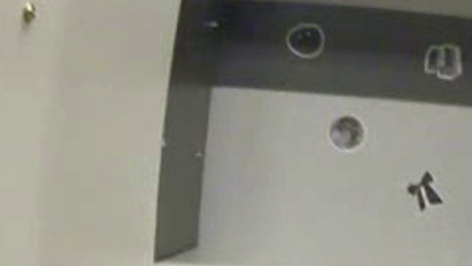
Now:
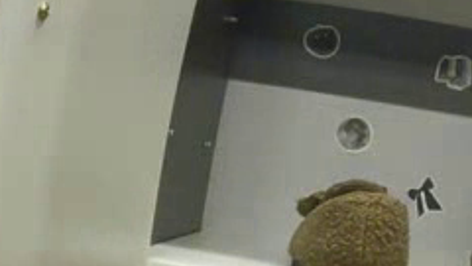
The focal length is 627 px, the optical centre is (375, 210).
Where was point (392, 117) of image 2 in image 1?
[384, 112]
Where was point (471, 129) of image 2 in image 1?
[465, 118]
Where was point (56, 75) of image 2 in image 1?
[44, 85]
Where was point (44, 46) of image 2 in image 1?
[30, 51]
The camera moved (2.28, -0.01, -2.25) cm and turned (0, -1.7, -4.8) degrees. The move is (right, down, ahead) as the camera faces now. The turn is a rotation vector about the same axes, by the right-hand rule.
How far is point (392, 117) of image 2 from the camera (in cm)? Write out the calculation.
Match in image 1: (384, 112)
Lens distortion: too large to triangulate
Estimated depth ≈ 76.7 cm
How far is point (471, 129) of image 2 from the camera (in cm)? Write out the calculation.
Match in image 1: (465, 118)
Lens distortion: too large to triangulate
Estimated depth ≈ 77.5 cm
